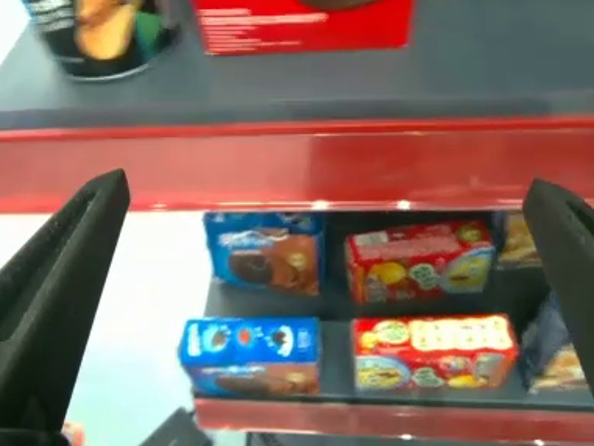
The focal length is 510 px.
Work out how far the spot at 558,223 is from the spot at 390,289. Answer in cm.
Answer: Straight line: 45.5 centimeters.
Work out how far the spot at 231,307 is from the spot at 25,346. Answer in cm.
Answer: Straight line: 51.5 centimeters.
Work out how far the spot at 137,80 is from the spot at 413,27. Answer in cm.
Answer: Straight line: 12.9 centimeters.
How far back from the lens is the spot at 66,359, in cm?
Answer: It's 9.3 centimeters away.
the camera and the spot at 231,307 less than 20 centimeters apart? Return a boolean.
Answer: false
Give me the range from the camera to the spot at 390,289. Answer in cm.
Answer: It's roughly 55.9 centimeters from the lens.
